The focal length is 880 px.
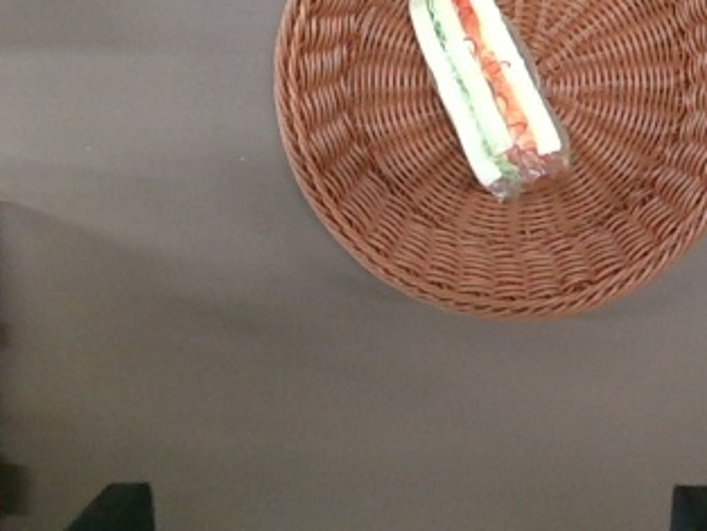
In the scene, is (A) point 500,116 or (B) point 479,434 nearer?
(A) point 500,116

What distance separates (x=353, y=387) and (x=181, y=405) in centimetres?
12.7

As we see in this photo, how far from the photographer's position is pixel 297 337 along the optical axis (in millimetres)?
641

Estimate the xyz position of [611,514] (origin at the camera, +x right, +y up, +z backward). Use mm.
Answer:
(195, -189, -653)

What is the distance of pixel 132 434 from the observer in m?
0.682

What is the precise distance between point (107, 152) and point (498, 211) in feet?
0.874

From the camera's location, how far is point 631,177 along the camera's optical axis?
0.559 m

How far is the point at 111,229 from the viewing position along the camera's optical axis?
63.4cm

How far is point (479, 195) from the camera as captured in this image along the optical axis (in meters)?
0.576

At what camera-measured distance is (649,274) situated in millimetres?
535

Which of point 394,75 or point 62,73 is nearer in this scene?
point 394,75

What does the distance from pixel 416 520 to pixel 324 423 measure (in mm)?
105

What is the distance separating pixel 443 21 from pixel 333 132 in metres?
0.104

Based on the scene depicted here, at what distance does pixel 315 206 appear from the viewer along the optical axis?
1.818ft

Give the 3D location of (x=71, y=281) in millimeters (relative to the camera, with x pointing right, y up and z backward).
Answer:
(-194, -10, -650)

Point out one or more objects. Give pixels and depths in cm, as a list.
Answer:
- basket [660,206]: 54.4 cm
- sandwich [484,82]: 47.2 cm

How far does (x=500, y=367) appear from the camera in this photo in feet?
2.062

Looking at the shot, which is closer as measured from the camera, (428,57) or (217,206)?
(428,57)
